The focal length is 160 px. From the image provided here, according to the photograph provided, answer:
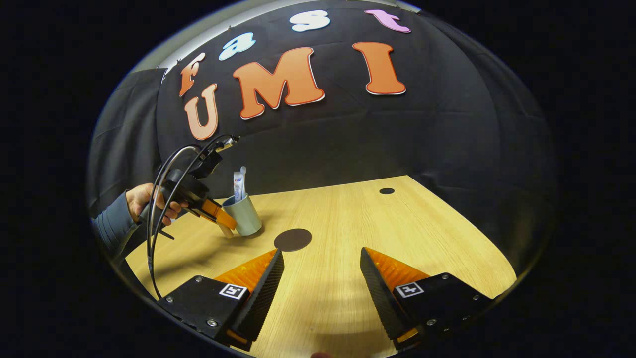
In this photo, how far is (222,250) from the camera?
322 millimetres

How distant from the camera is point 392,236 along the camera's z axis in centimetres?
28.1

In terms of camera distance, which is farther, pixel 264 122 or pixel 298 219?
pixel 264 122

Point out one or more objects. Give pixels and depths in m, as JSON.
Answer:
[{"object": "cup", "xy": [243, 216], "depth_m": 0.343}, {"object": "coaster", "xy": [293, 239], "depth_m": 0.340}]

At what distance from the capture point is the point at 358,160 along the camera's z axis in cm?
59.5

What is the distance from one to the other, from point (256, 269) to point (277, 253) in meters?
0.034

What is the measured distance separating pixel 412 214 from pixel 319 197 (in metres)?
0.319

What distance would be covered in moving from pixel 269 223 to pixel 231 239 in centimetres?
12.7

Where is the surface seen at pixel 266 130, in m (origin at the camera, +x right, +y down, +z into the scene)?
(-0.206, -0.240, 0.576)

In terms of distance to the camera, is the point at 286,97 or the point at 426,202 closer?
the point at 426,202

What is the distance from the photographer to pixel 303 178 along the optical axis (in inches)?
25.88

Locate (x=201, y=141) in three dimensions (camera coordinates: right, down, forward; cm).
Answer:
(-59.3, -24.1, 62.2)

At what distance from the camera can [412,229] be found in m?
0.284

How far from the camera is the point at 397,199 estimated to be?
1.400 ft

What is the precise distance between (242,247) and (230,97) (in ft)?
2.147

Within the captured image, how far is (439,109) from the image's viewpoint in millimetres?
432

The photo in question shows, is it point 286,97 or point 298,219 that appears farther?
point 286,97

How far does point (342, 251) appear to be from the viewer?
275 mm
